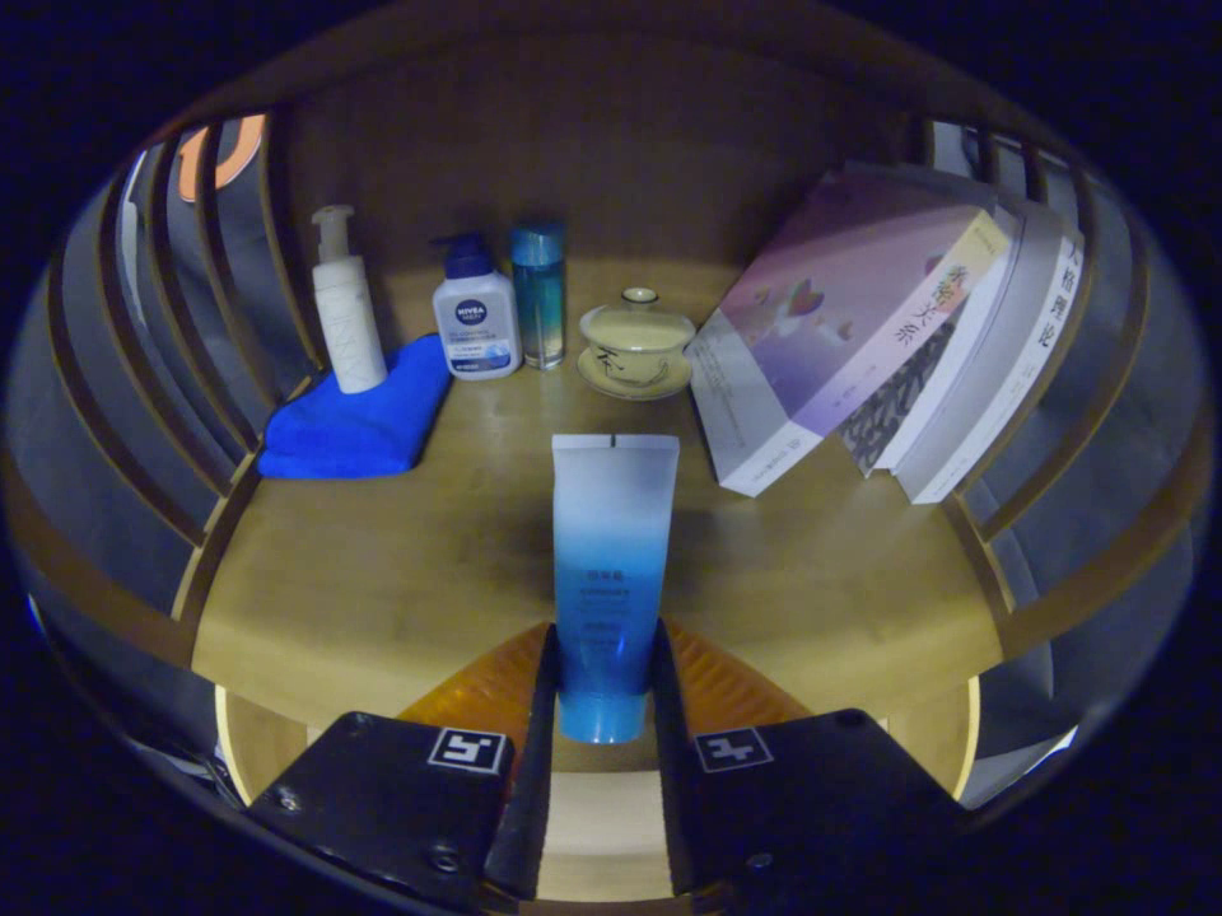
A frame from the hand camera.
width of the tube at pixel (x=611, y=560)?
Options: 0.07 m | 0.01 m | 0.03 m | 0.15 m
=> 0.03 m
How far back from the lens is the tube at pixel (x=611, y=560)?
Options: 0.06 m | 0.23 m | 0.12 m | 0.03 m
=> 0.12 m
